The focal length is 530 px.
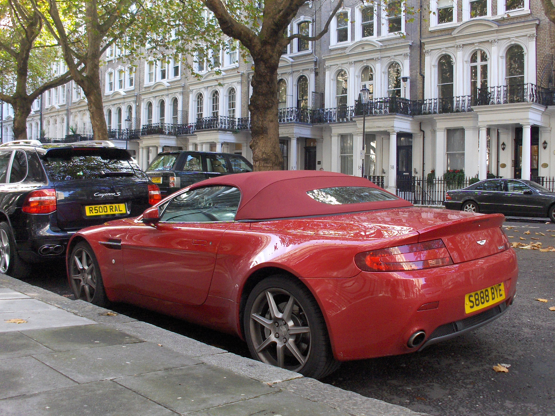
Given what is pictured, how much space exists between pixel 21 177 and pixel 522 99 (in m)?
21.0

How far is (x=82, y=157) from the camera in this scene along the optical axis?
23.2ft

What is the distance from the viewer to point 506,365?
12.1ft

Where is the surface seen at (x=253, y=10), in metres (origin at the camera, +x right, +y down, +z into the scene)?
(-0.82, -6.64, 17.75)

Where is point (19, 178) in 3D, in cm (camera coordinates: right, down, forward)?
(-336, -39, 688)

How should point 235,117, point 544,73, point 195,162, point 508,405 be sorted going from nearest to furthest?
1. point 508,405
2. point 195,162
3. point 544,73
4. point 235,117

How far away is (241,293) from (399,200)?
67.4 inches

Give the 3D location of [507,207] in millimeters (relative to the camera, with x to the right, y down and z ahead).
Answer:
(7807, -12, 17872)

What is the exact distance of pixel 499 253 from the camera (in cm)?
372

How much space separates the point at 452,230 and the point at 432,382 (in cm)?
100

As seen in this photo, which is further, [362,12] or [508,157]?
[362,12]

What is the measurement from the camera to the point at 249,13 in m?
19.5

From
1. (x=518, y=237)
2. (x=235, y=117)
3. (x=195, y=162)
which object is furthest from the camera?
(x=235, y=117)

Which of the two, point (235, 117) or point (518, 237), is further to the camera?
point (235, 117)

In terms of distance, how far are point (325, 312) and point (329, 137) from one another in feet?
91.1

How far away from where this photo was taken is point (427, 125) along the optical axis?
2653cm

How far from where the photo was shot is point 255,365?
319 cm

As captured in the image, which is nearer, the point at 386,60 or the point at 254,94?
the point at 254,94

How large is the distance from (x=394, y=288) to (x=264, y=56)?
33.4 feet

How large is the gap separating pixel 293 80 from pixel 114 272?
28.3 metres

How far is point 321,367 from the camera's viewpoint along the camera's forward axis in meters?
3.24

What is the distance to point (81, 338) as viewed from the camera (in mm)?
3709

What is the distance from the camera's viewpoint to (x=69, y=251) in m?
5.77
